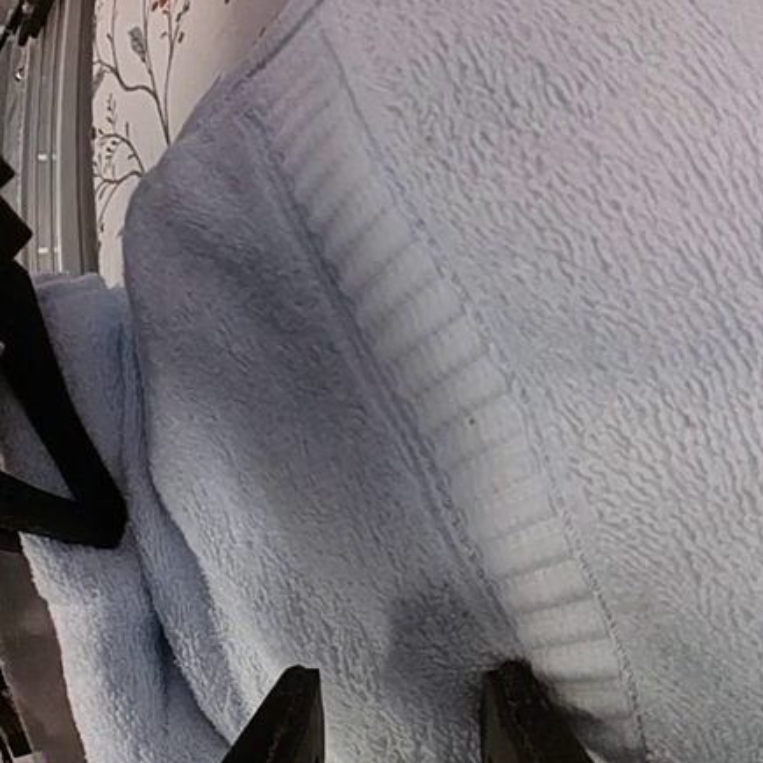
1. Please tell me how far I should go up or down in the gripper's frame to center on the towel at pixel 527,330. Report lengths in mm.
57 mm up
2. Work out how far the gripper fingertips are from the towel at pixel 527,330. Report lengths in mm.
roughly 63 mm
